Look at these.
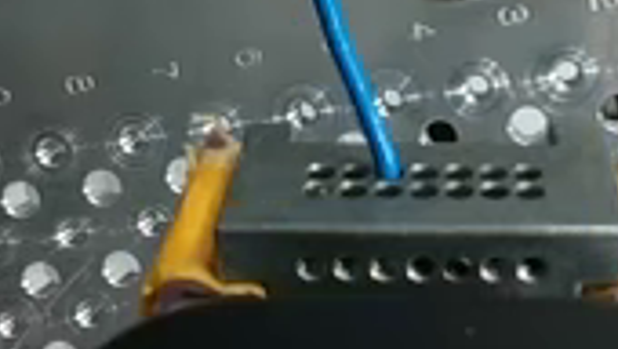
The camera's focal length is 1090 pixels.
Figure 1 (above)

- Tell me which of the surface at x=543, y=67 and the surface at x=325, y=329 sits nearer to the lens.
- The surface at x=325, y=329.
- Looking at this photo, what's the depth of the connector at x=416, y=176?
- 119 millimetres.
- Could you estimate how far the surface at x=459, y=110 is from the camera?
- 240 millimetres.
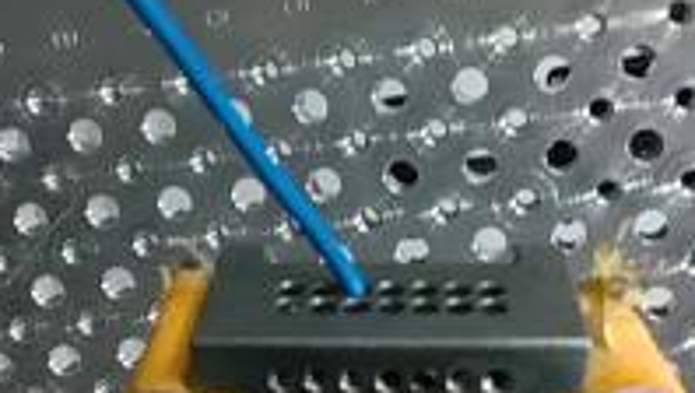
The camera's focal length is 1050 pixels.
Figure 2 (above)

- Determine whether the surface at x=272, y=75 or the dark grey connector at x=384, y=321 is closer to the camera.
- The dark grey connector at x=384, y=321.
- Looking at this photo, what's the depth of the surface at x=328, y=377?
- 111 millimetres.
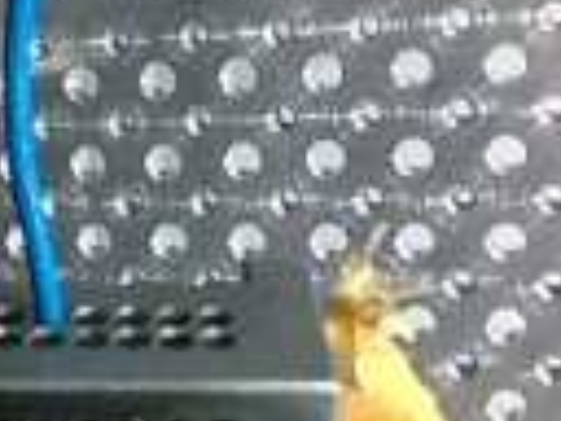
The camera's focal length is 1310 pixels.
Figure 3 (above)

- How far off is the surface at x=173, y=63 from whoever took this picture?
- 318 millimetres.
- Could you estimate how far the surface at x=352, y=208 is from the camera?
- 317 millimetres.
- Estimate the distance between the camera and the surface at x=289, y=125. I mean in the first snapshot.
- 249 millimetres.
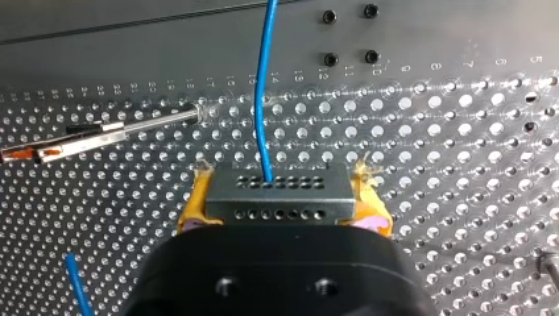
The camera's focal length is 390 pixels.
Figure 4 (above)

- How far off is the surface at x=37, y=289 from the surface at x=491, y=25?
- 562 millimetres.
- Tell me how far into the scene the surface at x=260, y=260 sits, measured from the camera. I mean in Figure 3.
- 325 millimetres.
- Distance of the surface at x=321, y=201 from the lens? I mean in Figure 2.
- 271 millimetres.
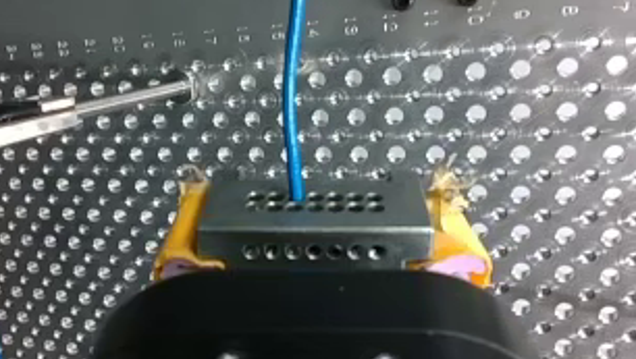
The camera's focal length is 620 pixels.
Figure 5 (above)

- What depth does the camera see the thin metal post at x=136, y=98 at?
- 305 millimetres.
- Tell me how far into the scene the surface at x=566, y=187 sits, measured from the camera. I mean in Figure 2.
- 259 millimetres.
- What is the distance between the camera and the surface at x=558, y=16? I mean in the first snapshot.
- 231 millimetres.
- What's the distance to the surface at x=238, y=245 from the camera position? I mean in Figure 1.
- 114 millimetres.
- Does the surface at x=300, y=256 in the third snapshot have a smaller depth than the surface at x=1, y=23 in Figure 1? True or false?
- False.
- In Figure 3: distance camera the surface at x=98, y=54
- 321 millimetres.
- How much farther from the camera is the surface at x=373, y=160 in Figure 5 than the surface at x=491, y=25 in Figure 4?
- 66 millimetres.
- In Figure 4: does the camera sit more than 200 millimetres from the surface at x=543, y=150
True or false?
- True.
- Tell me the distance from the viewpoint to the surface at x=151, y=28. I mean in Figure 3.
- 317 millimetres.
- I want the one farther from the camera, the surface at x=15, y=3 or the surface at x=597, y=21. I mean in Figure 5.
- The surface at x=15, y=3.
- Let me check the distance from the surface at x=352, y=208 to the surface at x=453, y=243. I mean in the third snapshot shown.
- 24 millimetres.
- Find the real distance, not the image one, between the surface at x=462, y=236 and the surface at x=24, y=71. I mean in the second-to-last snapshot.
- 445 millimetres.
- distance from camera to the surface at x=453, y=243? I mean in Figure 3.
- 314 millimetres.
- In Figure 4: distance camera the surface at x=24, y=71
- 412 millimetres.
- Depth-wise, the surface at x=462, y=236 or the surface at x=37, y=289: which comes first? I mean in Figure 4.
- The surface at x=462, y=236.
